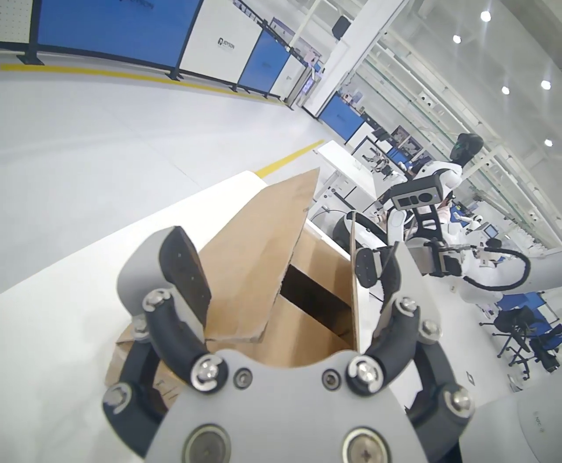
> What's the depth to the spot at pixel (136, 158)? (Unit: metres)
1.34 meters
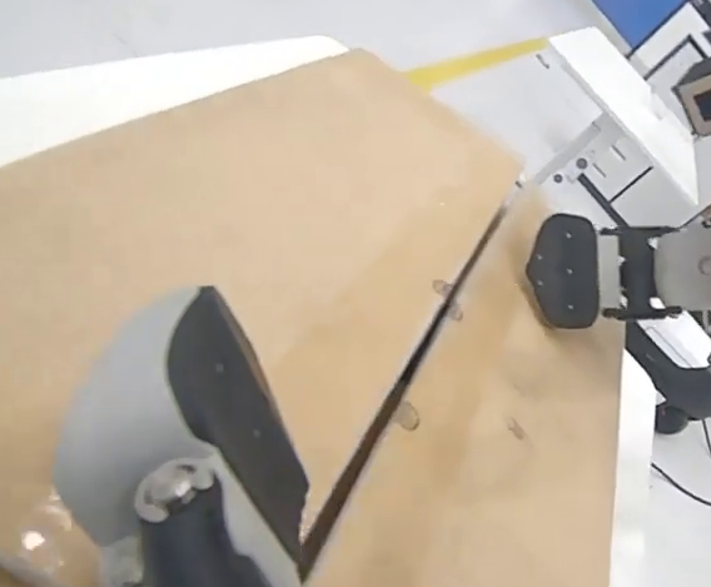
> What's the depth to the spot at pixel (16, 61)? (Unit: metres)
1.36 meters
